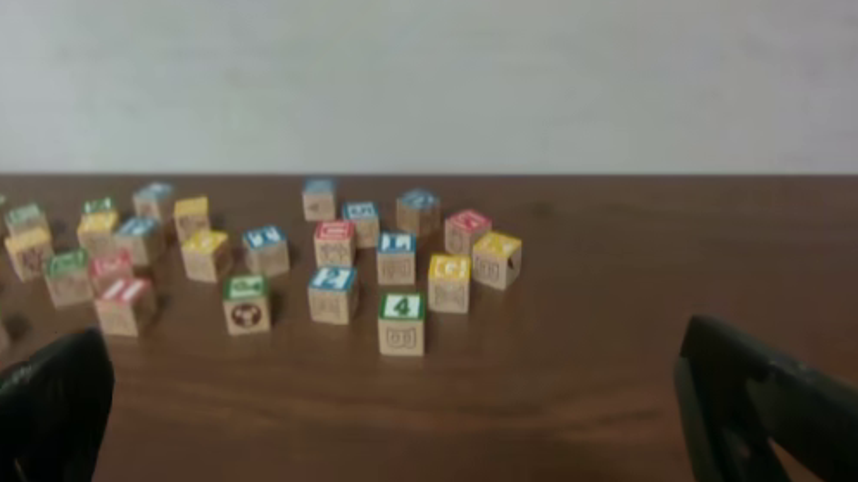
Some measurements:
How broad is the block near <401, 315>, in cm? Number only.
3.0
